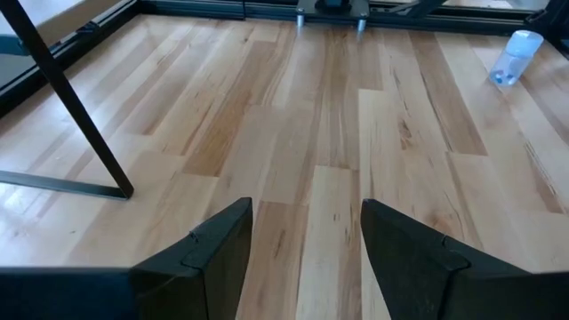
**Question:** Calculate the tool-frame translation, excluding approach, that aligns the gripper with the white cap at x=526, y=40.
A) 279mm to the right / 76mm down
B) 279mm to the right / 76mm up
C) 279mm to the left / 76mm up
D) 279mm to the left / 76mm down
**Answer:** B

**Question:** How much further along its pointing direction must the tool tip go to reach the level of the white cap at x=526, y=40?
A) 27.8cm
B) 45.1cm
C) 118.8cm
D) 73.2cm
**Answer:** A

